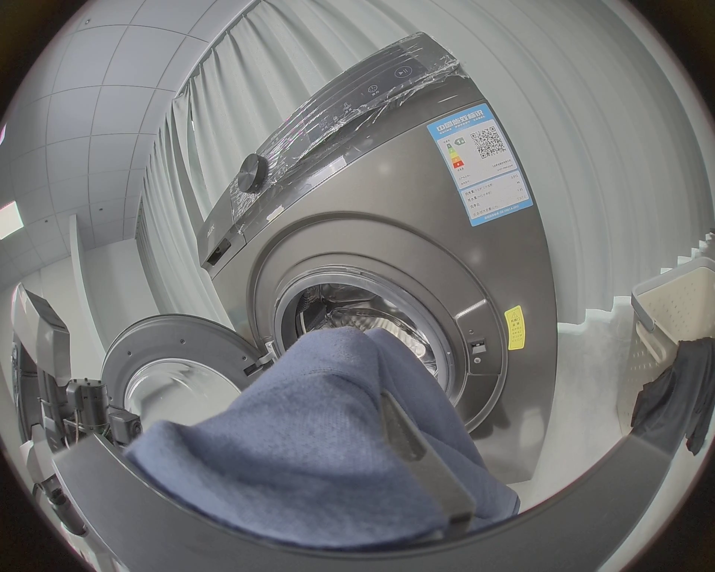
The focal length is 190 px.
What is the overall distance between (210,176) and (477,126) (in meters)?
1.53

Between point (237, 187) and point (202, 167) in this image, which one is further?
point (202, 167)

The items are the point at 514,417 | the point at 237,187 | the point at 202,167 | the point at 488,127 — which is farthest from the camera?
the point at 202,167

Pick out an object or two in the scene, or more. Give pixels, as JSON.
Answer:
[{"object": "black cloth", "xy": [682, 388]}]

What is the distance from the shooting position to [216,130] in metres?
0.89

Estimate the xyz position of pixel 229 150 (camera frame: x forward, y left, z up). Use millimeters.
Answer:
(904, 797, 832)

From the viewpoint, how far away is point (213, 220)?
32.7 cm

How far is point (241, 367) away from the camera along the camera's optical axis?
13.18 inches

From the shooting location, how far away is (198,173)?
1.03 meters

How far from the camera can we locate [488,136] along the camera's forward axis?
0.13m

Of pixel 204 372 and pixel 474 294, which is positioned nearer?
pixel 474 294

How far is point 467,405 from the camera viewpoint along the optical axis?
9.22 inches

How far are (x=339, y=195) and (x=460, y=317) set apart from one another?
0.20 metres

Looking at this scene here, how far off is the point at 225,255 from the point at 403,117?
379 millimetres

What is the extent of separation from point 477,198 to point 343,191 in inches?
5.53

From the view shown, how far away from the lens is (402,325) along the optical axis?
22.03 inches

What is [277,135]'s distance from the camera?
217 mm

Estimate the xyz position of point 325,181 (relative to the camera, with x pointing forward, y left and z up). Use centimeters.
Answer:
(20.9, 3.8, 12.2)
